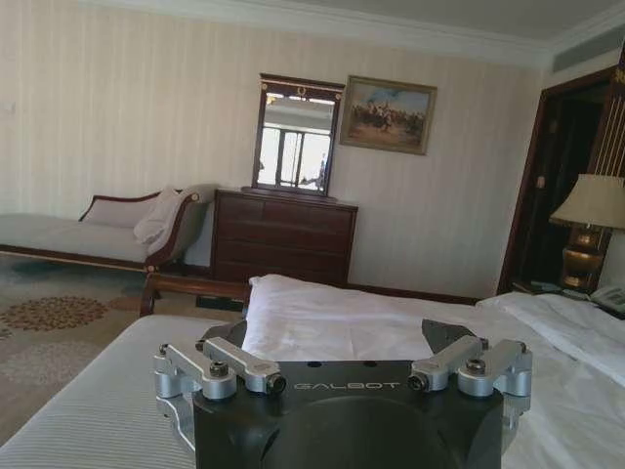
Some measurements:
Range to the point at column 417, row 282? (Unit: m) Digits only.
3.75
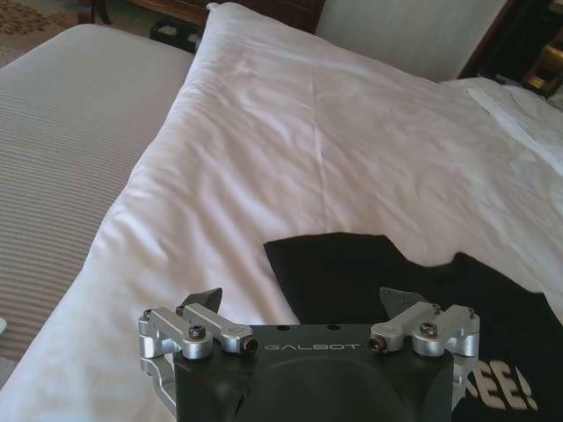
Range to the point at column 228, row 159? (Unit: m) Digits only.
0.60
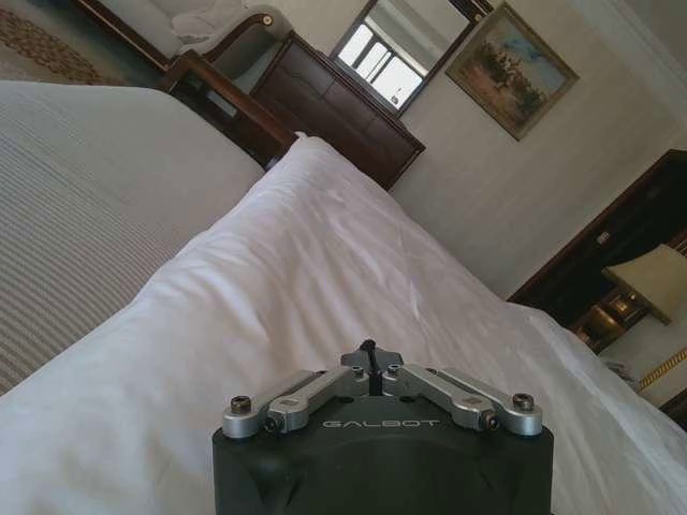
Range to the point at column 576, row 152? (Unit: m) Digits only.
3.36
